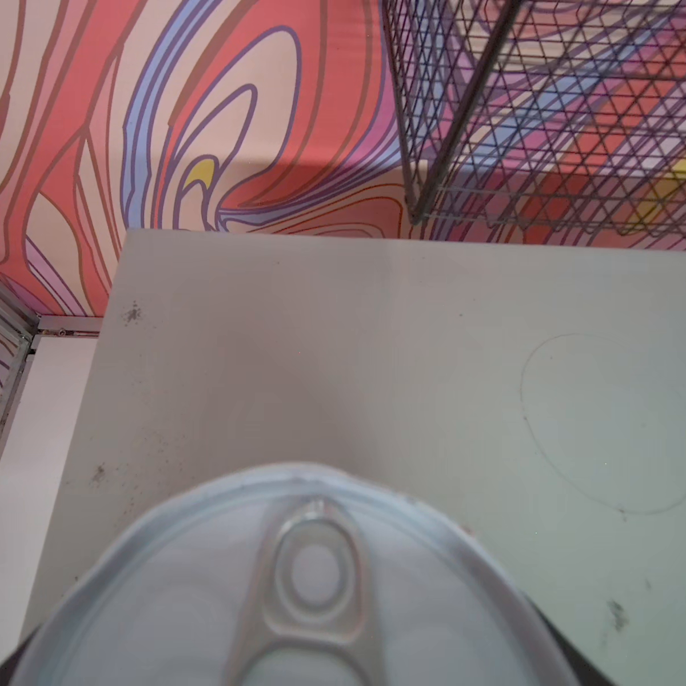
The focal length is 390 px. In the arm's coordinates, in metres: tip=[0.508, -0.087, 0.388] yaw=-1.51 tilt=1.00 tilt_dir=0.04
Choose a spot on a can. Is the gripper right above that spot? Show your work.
Can: at (291, 575)
Going straight down, the gripper lands at: (280, 562)
Offset right in the image ≈ 0.001 m
Offset up in the image ≈ -0.003 m
Image right, in the arm's axes = (cos(yaw), sin(yaw)) = (cos(-1.51), sin(-1.51)) = (0.061, -0.998)
Image up, in the arm's axes = (-sin(yaw), cos(yaw)) = (0.998, 0.061)
Move = offset right × image right + offset up × image up = 0.001 × (0.061, -0.998) + (-0.003) × (0.998, 0.061) = (-0.003, -0.001) m
Target = tip + move = (0.508, -0.087) + (-0.003, -0.001) = (0.505, -0.088) m
Length of the move = √((-0.003)² + (-0.001)²) = 0.003 m
Lined up (within 0.02 m)? 0.003 < 0.02, so yes
